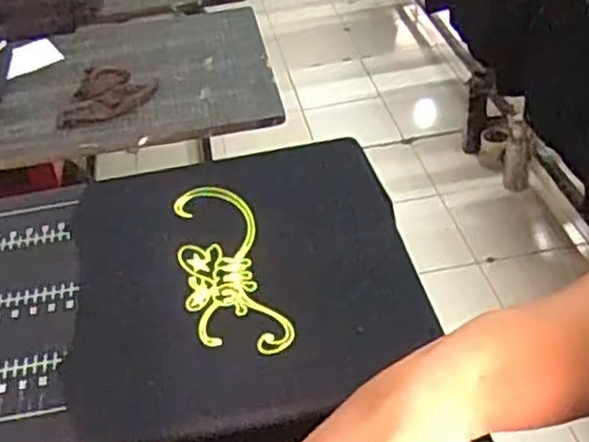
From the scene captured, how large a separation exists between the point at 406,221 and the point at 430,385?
199.9 centimetres

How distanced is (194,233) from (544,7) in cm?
106.9

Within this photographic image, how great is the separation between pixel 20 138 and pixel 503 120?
1770 mm

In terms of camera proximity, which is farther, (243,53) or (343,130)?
(343,130)

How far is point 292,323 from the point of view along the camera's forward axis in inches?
29.92

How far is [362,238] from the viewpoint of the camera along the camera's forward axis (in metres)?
0.867

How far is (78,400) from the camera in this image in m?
0.704

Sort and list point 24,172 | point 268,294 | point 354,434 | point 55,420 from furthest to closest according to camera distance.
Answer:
point 24,172 → point 268,294 → point 55,420 → point 354,434

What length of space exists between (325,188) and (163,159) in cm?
29.9

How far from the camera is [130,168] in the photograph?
1098 millimetres

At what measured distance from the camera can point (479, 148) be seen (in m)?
2.492

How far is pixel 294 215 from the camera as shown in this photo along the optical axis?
2.941 ft

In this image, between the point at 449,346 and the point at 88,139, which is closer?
the point at 449,346

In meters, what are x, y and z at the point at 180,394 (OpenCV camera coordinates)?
(-0.108, 0.164, 0.698)

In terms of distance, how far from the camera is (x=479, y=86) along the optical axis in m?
2.480

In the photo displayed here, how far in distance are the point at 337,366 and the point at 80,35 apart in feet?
3.097

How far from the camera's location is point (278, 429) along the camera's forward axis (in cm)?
68.9

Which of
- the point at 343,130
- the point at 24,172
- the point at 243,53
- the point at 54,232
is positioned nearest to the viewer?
the point at 54,232

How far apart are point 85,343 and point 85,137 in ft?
1.431

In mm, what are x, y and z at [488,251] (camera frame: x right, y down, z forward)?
(598, 92, 2324)

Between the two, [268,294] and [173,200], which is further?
[173,200]

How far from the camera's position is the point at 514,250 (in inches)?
92.17

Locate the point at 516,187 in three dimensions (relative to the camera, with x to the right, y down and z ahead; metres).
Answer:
(0.710, -0.110, 2.402)
